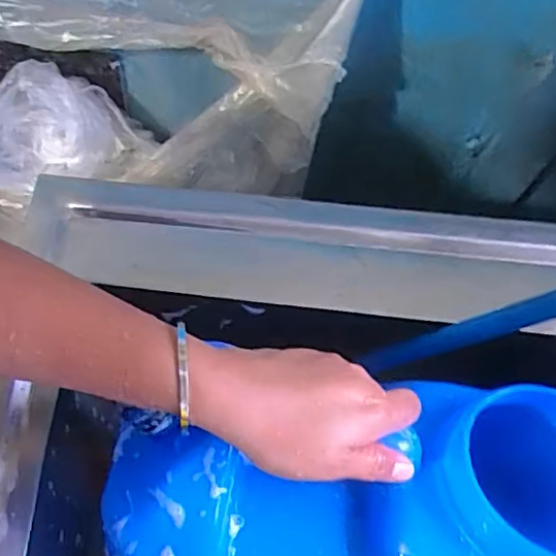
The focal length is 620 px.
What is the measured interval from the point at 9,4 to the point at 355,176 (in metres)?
0.445

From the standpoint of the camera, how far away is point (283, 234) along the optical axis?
55.8 centimetres

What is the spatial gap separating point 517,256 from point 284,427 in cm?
32.7

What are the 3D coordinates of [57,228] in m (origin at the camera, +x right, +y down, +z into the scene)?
(-0.202, -0.045, 0.544)

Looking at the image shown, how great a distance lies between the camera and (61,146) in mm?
688

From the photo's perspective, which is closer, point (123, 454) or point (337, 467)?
point (337, 467)

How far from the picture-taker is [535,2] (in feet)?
1.939

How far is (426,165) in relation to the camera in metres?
0.778

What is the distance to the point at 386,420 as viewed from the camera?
0.348 m

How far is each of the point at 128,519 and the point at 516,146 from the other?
1.914 ft

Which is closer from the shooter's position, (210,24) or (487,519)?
(487,519)

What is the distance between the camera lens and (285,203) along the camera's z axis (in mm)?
560

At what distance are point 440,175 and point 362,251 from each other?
0.891ft

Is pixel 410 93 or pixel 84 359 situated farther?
pixel 410 93

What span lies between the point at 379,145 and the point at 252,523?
0.518 m

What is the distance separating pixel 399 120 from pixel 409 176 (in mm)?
80

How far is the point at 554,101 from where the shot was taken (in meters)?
0.677

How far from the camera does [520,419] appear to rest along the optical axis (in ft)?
1.358

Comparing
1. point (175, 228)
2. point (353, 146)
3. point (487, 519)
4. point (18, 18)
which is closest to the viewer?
point (487, 519)

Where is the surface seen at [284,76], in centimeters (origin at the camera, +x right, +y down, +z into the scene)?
(0.3, -18.4, 58.2)

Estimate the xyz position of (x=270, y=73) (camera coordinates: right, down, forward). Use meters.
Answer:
(-0.010, -0.189, 0.588)

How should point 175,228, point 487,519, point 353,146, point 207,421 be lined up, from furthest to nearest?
point 353,146, point 175,228, point 487,519, point 207,421

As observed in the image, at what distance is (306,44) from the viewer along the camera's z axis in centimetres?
56.5
